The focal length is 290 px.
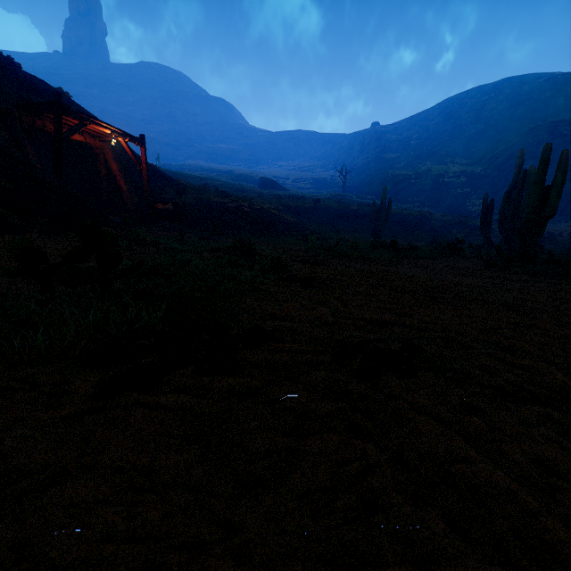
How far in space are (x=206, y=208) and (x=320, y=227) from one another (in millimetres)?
11947

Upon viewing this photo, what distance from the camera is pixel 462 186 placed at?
49406 millimetres

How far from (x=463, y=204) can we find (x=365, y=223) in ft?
80.5

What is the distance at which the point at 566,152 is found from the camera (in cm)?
830

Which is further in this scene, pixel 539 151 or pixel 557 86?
pixel 557 86

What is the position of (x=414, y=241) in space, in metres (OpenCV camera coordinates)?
(10.56, -3.62, 23.39)

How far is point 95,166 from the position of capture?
1631 centimetres

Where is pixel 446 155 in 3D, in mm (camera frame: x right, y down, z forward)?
(36488, -29413, 64688)

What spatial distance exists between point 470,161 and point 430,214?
3869cm

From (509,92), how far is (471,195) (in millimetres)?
46951

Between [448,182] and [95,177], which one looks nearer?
[95,177]

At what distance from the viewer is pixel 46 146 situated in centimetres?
1568

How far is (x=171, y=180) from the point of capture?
21.7 meters

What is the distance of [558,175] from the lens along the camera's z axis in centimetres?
845

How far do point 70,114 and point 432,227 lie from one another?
97.6 feet

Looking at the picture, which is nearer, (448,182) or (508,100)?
(448,182)

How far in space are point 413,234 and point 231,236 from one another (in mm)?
20294

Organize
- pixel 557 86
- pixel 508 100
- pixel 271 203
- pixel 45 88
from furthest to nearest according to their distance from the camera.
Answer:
pixel 508 100
pixel 557 86
pixel 271 203
pixel 45 88

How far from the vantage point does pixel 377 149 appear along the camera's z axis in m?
78.2

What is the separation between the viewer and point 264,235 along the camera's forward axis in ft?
56.8

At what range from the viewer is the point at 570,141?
43938 millimetres

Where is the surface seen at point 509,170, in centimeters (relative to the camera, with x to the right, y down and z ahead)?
(3691, -1886, 4697)

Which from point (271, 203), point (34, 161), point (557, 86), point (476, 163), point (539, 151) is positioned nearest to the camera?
point (34, 161)
